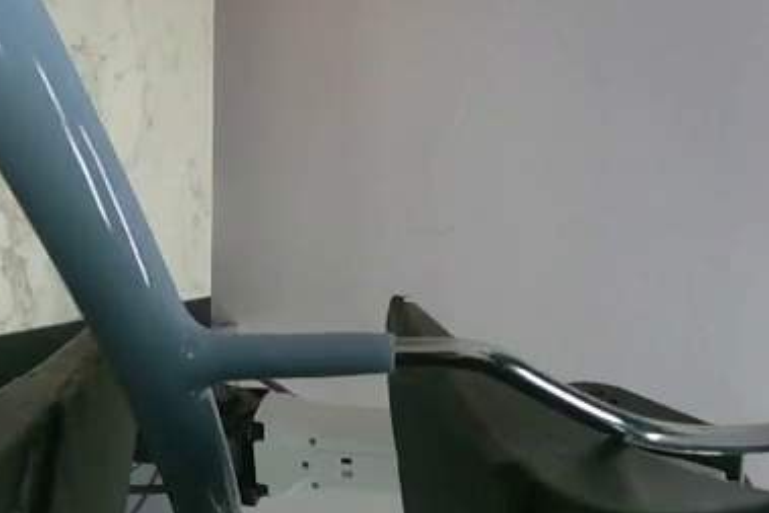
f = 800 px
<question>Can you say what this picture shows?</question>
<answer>It shows a glossy blue-grey tube with a side branch joined to a bent, shiny metal rod, in front of dark molded parts and a plain grey surface.</answer>
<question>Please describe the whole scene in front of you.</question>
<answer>A thick, glossy blue-grey tube slants down the left side, and a short branch from it meets a shiny bent metal rod that runs to the right edge. Behind them are dark molded pieces and a pale panel with small dark holes. A plain grey surface fills most of the background, with a cream, marbled-looking surface at the upper left.</answer>
<question>I need to line up with the point at pixel column 585, row 408. How far sideways? [inches]</question>
<answer>right by 1.6</answer>
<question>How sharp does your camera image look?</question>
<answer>Slightly soft and grainy</answer>
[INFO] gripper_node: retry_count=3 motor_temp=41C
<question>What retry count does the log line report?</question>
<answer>The log line reports a retry count of 3.</answer>
<question>What's the camera's distance to the point at pixel column 585, row 408? [inches] Number only.</question>
<answer>3.8</answer>
